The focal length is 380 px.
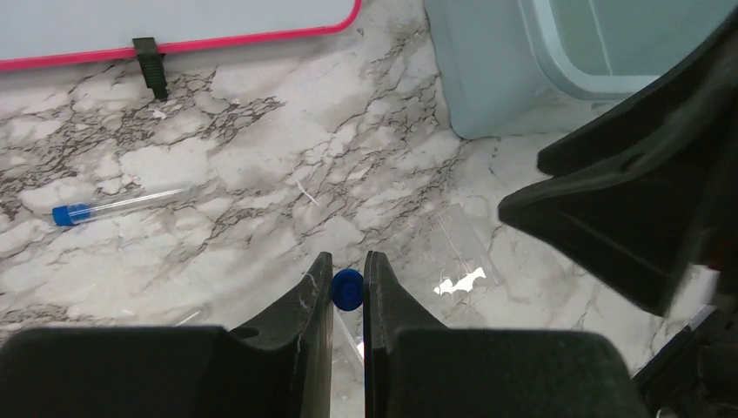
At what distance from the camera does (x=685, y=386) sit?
0.382 m

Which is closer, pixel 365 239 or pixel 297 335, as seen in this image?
pixel 297 335

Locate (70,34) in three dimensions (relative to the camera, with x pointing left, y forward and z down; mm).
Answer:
(185, 229, -110)

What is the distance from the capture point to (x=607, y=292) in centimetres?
38.2

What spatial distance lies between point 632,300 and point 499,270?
7.62 inches

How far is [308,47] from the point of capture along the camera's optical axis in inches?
12.65

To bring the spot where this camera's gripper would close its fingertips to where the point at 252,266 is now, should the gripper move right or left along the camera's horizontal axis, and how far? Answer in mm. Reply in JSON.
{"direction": "left", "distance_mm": 81}

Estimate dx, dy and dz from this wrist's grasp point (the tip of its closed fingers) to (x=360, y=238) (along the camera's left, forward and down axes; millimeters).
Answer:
(2, 158, 1)

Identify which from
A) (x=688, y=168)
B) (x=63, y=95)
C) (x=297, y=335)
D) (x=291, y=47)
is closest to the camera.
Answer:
(x=297, y=335)

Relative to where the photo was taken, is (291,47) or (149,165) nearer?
(149,165)

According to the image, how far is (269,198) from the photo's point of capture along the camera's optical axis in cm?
28.9

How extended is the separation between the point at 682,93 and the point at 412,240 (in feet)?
0.683

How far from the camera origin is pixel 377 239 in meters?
0.311

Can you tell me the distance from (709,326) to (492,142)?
325 mm

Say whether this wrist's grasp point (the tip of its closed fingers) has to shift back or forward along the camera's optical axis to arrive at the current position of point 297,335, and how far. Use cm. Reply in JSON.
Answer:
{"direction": "back", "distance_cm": 8.0}

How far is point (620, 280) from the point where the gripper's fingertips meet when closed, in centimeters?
11.1

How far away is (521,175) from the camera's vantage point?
1.219 feet

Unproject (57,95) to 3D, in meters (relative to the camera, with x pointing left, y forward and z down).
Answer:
(0.215, 0.255, -0.081)

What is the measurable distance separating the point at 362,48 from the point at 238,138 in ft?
0.460

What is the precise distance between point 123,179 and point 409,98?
0.782 ft

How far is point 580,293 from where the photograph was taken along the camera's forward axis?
1.214 ft

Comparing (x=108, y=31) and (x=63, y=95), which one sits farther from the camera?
(x=63, y=95)

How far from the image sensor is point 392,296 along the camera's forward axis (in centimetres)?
9.7

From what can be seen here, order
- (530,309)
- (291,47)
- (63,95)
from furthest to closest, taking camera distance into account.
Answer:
(530,309) > (291,47) > (63,95)

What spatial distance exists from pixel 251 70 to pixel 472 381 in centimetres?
31.8

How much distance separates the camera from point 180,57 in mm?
286

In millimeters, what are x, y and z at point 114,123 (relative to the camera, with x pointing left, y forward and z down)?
(182, 263, -64)
